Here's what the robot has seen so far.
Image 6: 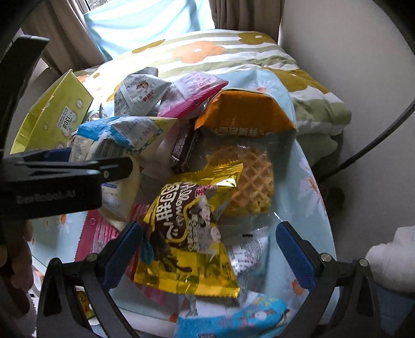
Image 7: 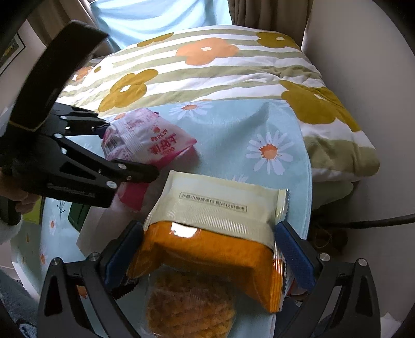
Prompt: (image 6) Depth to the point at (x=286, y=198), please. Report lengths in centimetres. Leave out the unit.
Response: 15.9

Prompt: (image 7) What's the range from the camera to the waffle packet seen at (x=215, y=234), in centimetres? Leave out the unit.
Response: 8.3

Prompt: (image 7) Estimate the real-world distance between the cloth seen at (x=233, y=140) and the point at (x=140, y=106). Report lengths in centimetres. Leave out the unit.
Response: 45.5

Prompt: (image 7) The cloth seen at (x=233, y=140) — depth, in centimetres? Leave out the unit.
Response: 17.2

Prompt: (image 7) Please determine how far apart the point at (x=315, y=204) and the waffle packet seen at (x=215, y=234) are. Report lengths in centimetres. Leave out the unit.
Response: 48.4

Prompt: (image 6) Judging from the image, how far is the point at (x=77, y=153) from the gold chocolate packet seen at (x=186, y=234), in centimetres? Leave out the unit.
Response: 12.6

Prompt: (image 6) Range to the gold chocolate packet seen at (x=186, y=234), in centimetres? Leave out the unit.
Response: 10.1

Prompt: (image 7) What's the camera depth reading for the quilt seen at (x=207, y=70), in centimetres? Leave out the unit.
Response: 50.3

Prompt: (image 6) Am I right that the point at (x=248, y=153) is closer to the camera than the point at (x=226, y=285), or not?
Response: No.

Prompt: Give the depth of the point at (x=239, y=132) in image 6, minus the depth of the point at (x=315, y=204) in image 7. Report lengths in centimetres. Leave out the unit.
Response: -24.8

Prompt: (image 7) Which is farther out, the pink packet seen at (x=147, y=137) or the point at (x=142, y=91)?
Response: point at (x=142, y=91)

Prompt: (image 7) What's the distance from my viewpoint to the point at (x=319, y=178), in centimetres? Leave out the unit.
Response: 29.5

